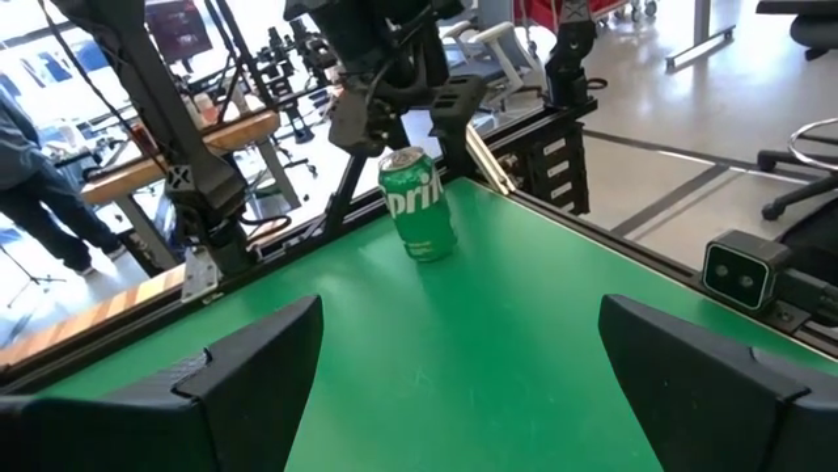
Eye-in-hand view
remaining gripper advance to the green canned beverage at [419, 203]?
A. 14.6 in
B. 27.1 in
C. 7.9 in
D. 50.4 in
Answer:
A
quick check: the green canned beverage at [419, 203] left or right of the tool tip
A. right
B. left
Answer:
B
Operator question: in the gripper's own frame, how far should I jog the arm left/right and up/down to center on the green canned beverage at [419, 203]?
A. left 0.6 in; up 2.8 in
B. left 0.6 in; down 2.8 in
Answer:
B
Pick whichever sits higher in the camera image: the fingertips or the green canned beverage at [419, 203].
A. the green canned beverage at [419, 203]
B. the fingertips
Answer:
A
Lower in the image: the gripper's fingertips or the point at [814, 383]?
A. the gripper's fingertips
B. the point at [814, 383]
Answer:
B
